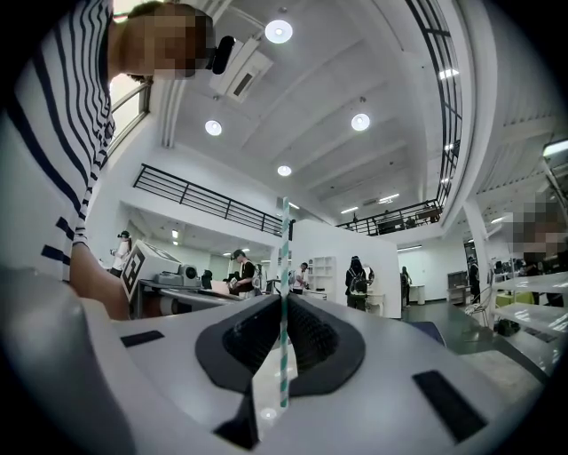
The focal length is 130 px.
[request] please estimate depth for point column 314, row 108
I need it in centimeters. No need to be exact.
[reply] 335 cm
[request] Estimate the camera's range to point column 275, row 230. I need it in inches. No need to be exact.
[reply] 213 in
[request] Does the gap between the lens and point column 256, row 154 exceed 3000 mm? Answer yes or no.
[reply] yes
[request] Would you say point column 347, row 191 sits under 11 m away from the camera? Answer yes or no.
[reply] yes
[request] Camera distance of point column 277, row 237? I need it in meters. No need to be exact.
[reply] 5.35 m
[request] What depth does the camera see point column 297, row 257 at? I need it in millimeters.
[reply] 5144 mm
